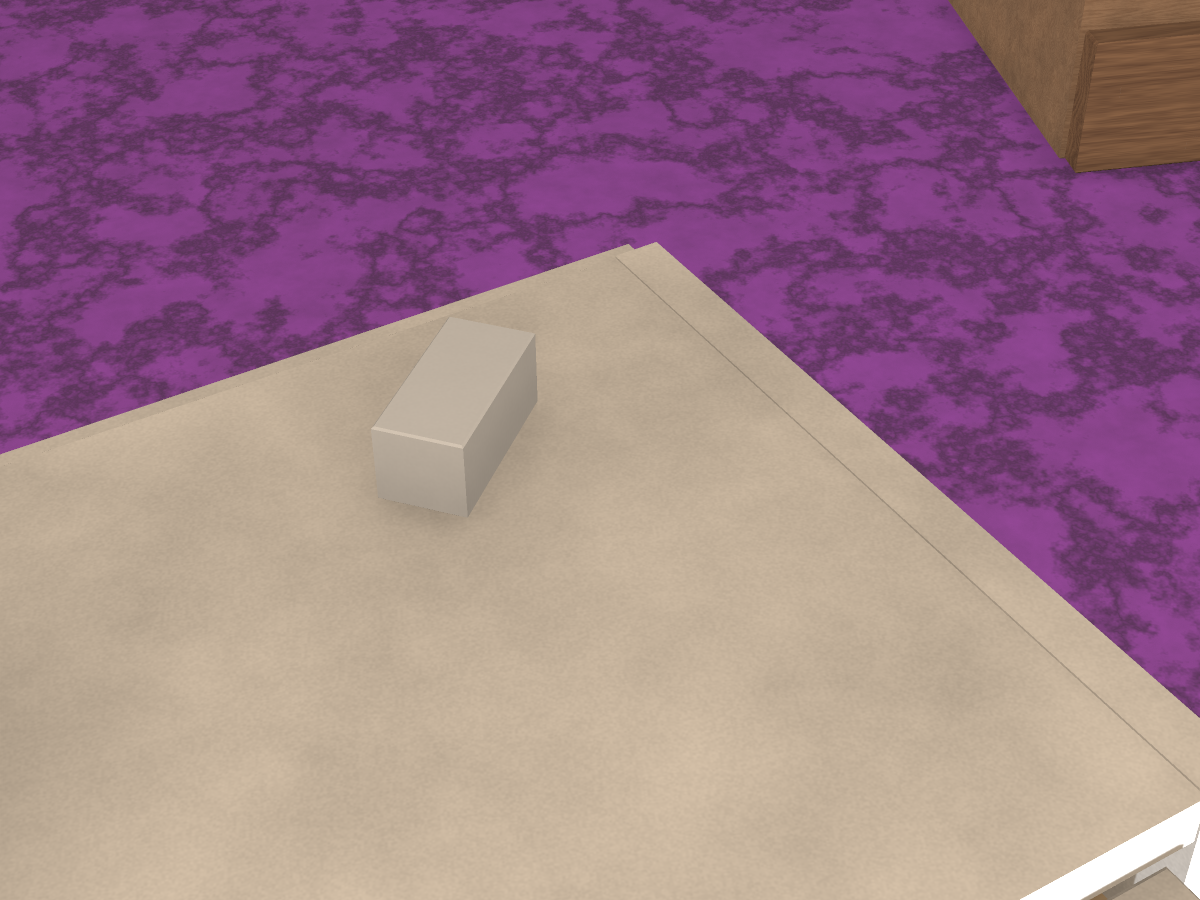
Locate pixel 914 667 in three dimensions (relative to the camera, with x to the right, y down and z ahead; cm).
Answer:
(5.8, 4.0, 35.3)

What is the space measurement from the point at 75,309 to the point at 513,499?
2.315m

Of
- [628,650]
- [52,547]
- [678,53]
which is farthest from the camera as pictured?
[678,53]

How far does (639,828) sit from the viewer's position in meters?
0.324

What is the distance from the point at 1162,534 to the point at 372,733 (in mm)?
2003

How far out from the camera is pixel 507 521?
0.385 meters

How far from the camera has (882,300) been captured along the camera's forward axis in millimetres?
2592

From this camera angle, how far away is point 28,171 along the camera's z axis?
287.2cm

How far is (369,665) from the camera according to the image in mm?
354

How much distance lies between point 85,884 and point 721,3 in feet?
10.198

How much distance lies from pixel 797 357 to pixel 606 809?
218.8 cm

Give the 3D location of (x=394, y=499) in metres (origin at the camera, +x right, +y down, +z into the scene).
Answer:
(-0.042, 0.010, 0.389)

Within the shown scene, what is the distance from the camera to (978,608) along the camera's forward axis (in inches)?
14.36

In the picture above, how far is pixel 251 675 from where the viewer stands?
0.352 meters

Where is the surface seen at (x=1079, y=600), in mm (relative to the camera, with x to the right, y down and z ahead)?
(538, 169, 2134)

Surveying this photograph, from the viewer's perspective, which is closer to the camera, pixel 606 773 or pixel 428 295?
pixel 606 773

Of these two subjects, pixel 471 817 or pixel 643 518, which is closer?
pixel 471 817

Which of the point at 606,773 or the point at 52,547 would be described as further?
the point at 52,547

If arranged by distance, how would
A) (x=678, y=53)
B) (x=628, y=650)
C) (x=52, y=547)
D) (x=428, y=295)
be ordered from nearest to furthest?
1. (x=628, y=650)
2. (x=52, y=547)
3. (x=428, y=295)
4. (x=678, y=53)

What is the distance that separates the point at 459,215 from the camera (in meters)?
2.767

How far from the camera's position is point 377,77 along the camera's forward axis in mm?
3094

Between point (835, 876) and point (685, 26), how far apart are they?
9.899 feet

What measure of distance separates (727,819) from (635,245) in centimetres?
240.4
